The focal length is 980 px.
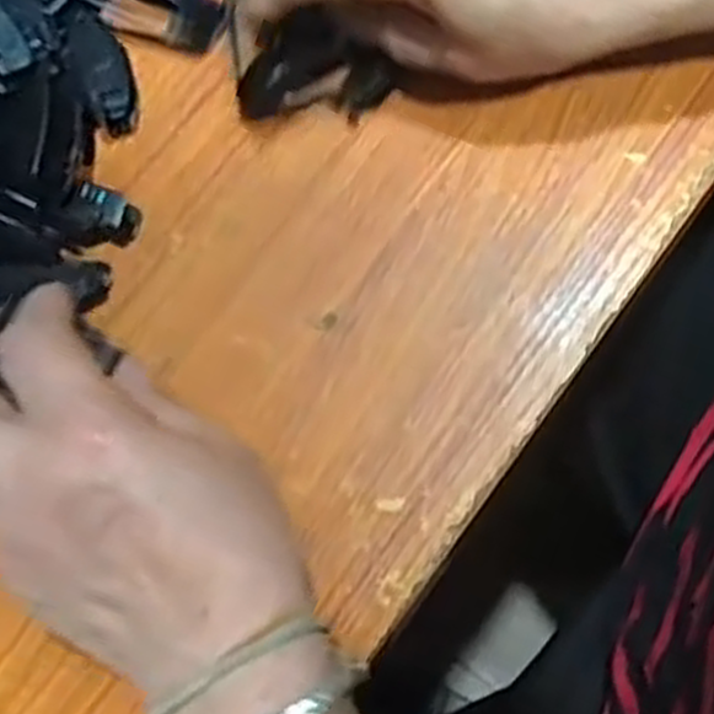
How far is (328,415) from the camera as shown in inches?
14.51

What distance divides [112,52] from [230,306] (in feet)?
0.365

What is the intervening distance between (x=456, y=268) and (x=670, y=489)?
16.3 centimetres

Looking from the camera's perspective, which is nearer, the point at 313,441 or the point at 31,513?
the point at 31,513

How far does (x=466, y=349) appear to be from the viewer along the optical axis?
0.362 meters

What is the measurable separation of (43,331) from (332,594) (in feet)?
0.419

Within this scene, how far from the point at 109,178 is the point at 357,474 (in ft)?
0.498

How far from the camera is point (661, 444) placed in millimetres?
473

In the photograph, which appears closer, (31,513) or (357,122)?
(31,513)

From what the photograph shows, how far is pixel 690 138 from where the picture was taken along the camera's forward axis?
360mm

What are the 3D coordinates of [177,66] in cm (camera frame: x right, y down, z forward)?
(-6.9, -11.7, 41.1)

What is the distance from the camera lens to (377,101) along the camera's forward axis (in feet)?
1.271

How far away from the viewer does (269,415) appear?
0.372m

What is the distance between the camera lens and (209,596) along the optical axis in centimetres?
30.2

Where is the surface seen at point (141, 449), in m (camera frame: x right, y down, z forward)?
(-0.061, 0.027, 0.311)

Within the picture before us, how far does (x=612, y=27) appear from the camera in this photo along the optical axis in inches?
12.17

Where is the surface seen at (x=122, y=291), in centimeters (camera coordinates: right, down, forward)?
(-8.4, -2.5, 39.1)

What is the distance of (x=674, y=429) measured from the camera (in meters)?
0.466

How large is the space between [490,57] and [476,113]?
0.056 metres

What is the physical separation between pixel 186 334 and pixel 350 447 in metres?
0.075

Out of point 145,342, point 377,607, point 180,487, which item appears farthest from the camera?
point 145,342

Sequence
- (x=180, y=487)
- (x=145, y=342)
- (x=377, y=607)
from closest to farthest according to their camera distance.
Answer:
1. (x=180, y=487)
2. (x=377, y=607)
3. (x=145, y=342)

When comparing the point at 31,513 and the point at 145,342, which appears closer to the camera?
the point at 31,513
